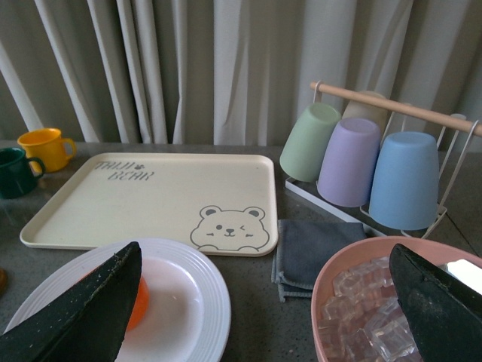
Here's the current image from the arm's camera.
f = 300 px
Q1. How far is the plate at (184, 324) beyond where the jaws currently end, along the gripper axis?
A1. 12.5 centimetres.

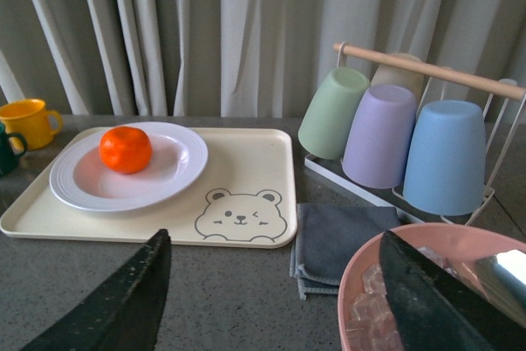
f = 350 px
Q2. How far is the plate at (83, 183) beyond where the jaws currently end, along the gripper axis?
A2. 32.5 centimetres.

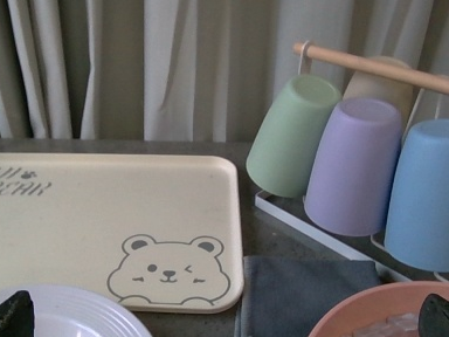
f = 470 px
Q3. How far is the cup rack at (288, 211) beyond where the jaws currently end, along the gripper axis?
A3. 37.2 centimetres.

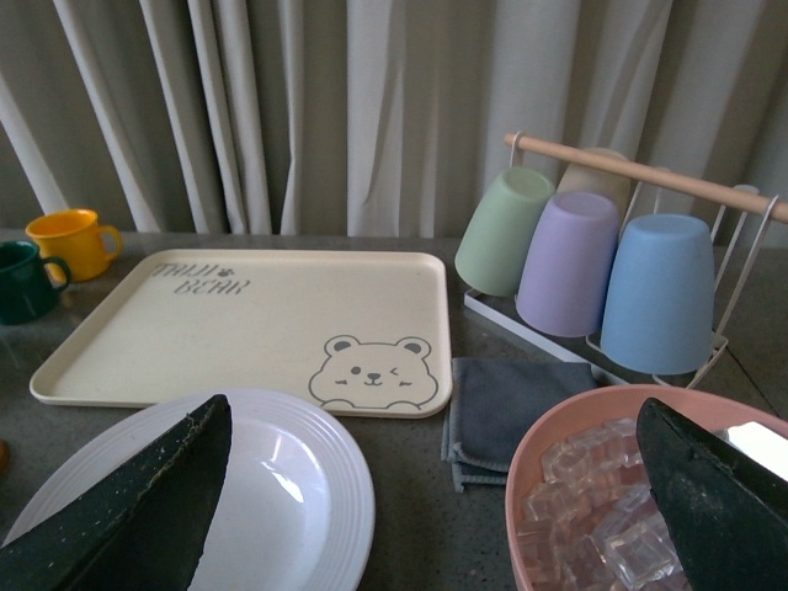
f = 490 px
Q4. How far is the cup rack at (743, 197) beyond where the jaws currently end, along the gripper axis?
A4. 28.3 centimetres.

